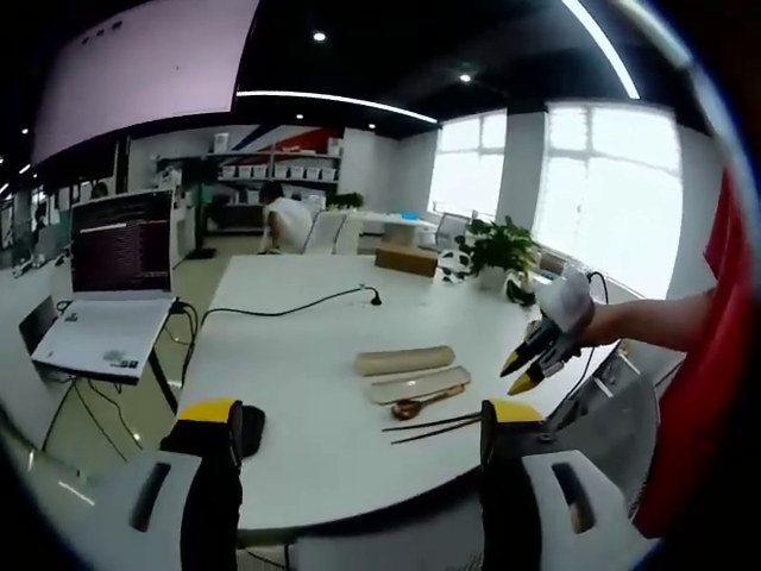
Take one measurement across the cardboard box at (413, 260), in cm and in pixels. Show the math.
Real span ≈ 30.4 cm
Edges: (376, 252), (436, 265)
Apparent span = sqrt((436 - 376)^2 + (265 - 252)^2) = 61 px
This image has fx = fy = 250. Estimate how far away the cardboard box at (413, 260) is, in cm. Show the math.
Depth = focal length * real span / apparent span = 250 * 30.4 / 61 = 124.6 cm
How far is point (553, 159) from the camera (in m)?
2.213
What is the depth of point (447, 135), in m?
4.221
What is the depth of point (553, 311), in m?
0.264
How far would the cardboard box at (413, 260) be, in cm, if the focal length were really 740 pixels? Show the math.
Depth = focal length * real span / apparent span = 740 * 30.4 / 61 = 368.8 cm
